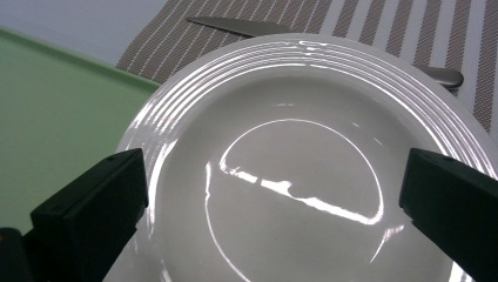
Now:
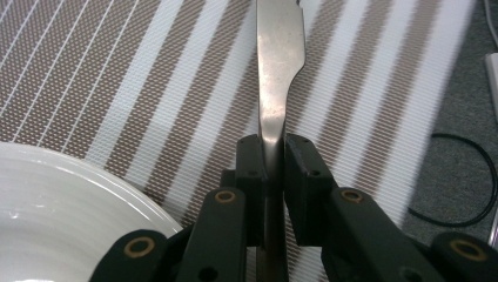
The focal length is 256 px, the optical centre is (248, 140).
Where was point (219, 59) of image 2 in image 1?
[374, 23]
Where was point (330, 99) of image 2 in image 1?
[447, 39]
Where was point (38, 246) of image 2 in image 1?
[307, 95]
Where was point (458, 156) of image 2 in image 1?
out of view
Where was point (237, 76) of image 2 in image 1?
[387, 31]
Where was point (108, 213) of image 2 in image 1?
[361, 64]
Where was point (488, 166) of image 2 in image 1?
out of view
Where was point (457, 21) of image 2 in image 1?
out of view
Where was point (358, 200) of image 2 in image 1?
on the gripper
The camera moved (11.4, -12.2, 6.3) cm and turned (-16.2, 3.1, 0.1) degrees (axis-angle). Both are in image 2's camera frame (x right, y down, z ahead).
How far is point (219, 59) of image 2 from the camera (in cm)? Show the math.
In image 1: (374, 23)
Lens distortion: small
With the camera's turn undone = (374, 23) rotated by (16.2, -3.1, -0.1) degrees = (380, -76)
Shift in x = 380 - 219 = 161 px
Pixels from centre = 380 - 248 = 132 px
Depth = (focal length * move right - pixels from centre * move ahead) / shift = (256 * 11.4 - 132 * 6.3) / 161 = (2918.4 - 831.6) / 161 = 2086.8 / 161 = 13.0 cm
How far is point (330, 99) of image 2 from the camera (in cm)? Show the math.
In image 1: (447, 39)
Lens distortion: small
With the camera's turn undone = (447, 39) rotated by (16.2, -3.1, -0.1) degrees = (456, -51)
Shift in y = -51 - 99 = -150 px
Pixels from centre = -51 - 140 = -191 px
Depth = (focal length * move down - pixels from centre * move ahead) / shift = (256 * (-12.2) - (-191) * 6.3) / (-150) = (-3123.2 - (-1203.3)) / (-150) = -1919.9 / (-150) = 12.8 cm
